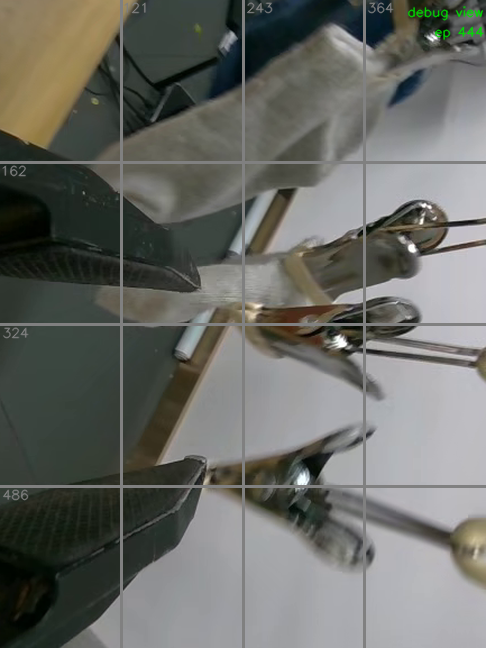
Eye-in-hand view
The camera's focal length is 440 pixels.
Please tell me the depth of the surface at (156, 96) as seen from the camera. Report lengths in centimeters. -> approximately 103.9 centimeters
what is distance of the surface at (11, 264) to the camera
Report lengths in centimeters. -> approximately 6.8 centimeters
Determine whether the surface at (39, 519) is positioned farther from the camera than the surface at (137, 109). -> no
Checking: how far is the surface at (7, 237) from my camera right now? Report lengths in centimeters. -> approximately 6.2 centimeters
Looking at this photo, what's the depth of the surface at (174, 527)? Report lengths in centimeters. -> approximately 7.7 centimeters
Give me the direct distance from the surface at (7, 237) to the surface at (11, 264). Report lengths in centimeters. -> approximately 0.7 centimeters
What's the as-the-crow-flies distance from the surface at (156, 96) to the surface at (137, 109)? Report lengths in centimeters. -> approximately 6.5 centimeters
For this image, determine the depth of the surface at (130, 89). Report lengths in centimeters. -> approximately 99.2 centimeters
